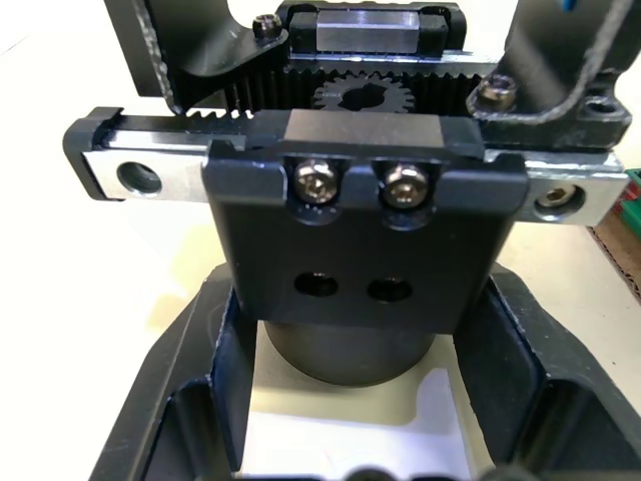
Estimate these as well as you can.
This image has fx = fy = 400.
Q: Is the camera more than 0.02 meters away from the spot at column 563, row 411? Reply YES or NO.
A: YES
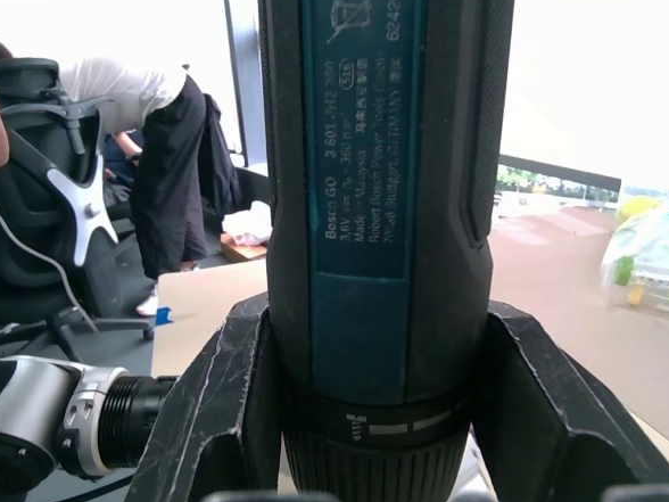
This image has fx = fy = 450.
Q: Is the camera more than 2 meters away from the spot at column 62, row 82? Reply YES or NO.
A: NO
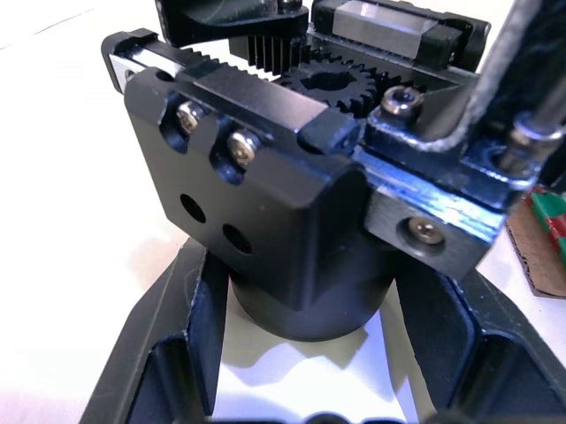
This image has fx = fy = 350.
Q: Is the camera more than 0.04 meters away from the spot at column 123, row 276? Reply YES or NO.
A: YES
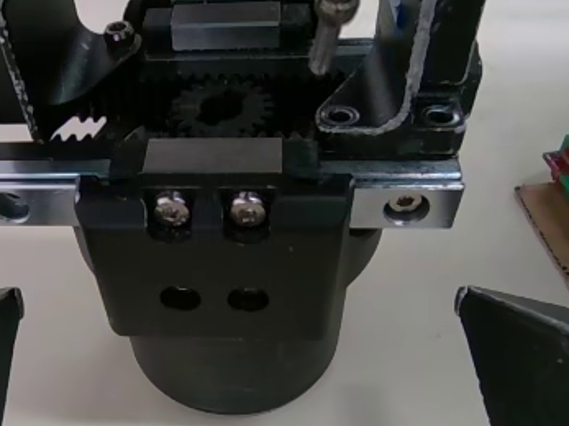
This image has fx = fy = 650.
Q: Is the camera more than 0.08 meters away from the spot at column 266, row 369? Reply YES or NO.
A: YES
